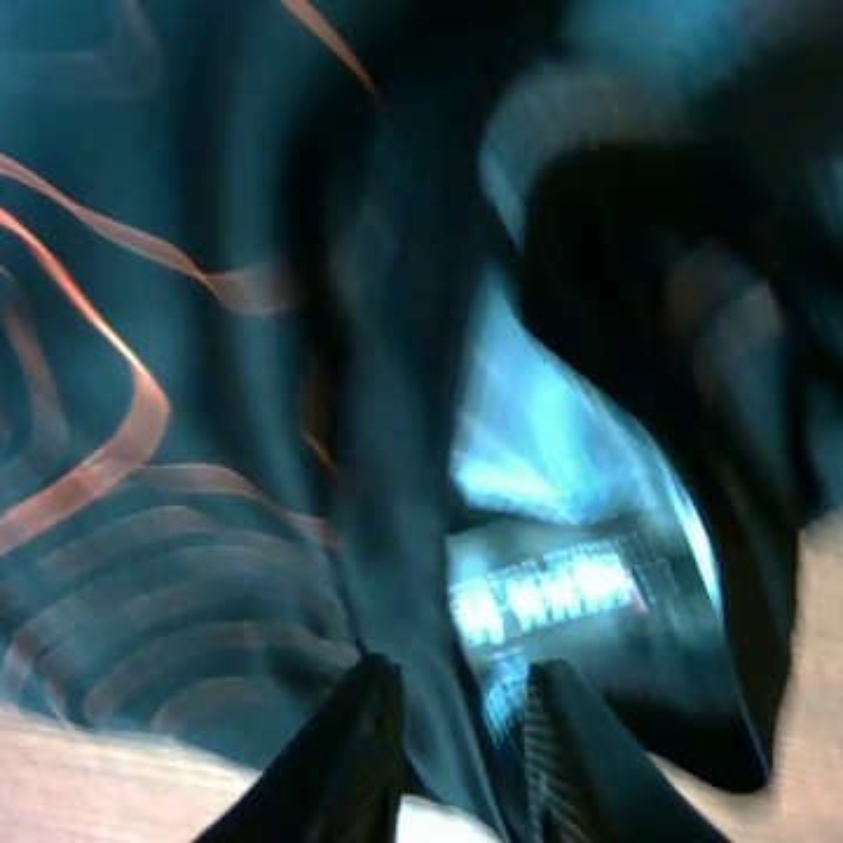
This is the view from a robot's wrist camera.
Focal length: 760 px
> You're trying to reach the fabric at pixel 122,225. Move left or right?
left
> At what distance from the camera does the fabric at pixel 122,225 appear? In metres, please.
0.138
> In the wrist cam view, is the fabric at pixel 122,225 up or down from where the gripper points, and by how much? In metres, please.
up 0.046
